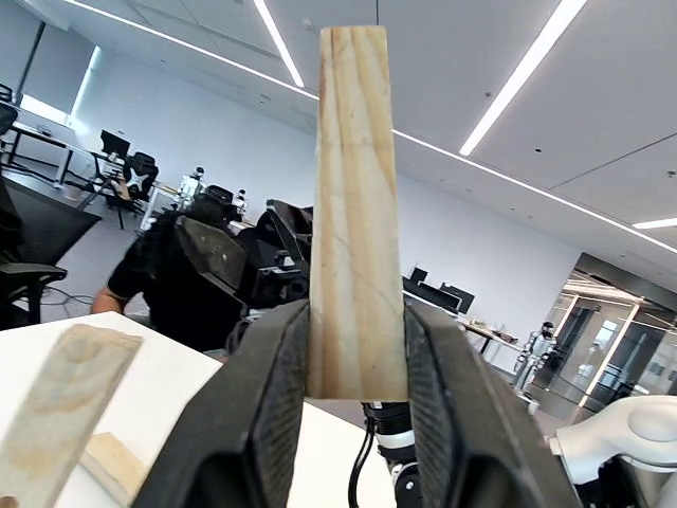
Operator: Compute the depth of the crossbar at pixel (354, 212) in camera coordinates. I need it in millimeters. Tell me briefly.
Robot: The crossbar at pixel (354, 212) sits about 102 millimeters away.
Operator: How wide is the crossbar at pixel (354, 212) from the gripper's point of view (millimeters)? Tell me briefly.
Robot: Looks like 26 millimeters.
